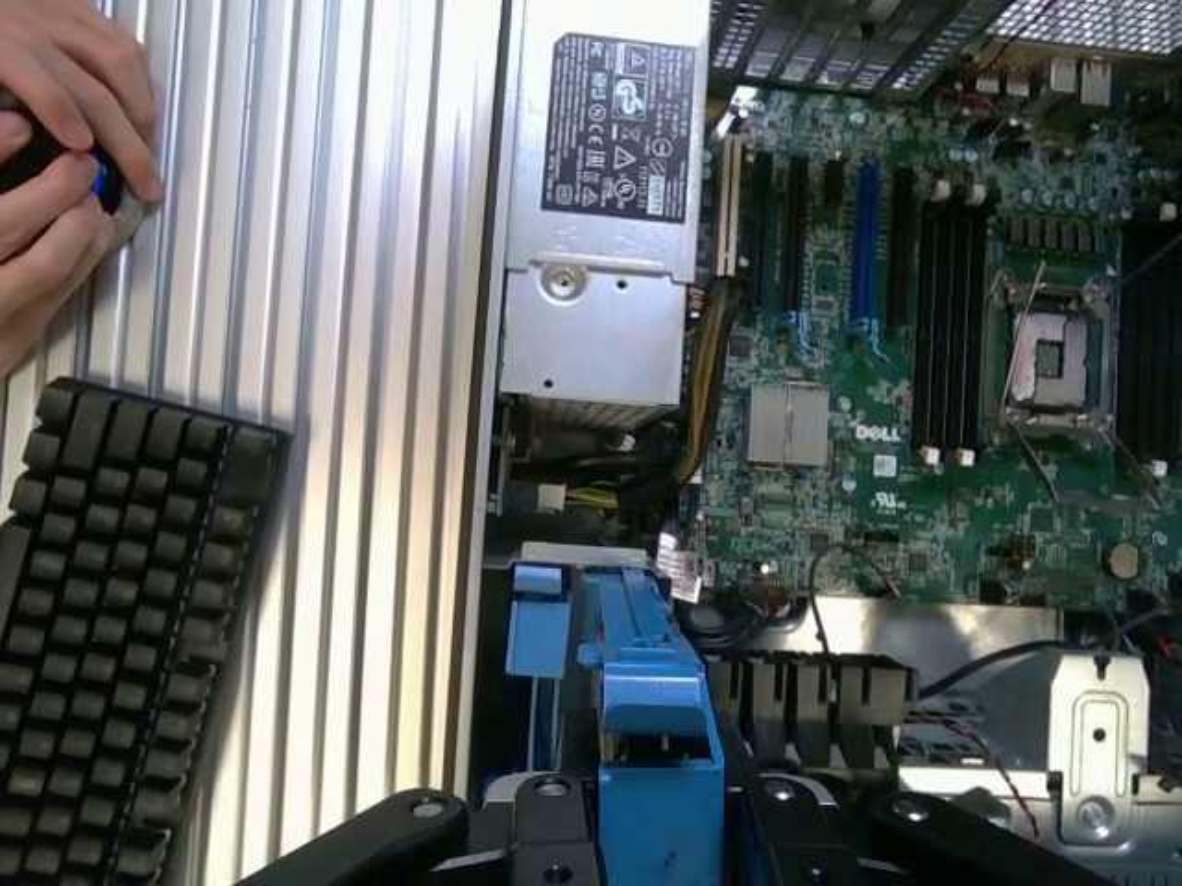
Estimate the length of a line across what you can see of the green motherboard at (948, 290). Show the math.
Real size ≈ 28.5 cm
Edge pixels: (935, 600), (957, 101)
Size in pixels = √((957 − 935)² + (600 − 101)²) = 499 px
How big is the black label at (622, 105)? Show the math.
Real size ≈ 6.3 cm
Edge pixels: (612, 215), (628, 42)
Size in pixels = √((628 − 612)² + (215 − 42)²) = 174 px
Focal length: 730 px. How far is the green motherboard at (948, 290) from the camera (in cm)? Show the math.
Depth = focal length × real size ÷ size in pixels = 730 × 28.5 ÷ 499 = 41.7 cm
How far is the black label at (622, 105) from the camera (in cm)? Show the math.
Depth = focal length × real size ÷ size in pixels = 730 × 6.3 ÷ 174 = 26.4 cm
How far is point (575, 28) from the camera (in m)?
0.25
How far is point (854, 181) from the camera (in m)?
0.41
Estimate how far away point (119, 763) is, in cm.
35.4
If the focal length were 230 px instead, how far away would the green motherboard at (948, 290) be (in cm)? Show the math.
Depth = focal length × real size ÷ size in pixels = 230 × 28.5 ÷ 499 = 13.1 cm
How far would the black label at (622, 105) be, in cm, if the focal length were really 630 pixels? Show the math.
Depth = focal length × real size ÷ size in pixels = 630 × 6.3 ÷ 174 = 22.8 cm
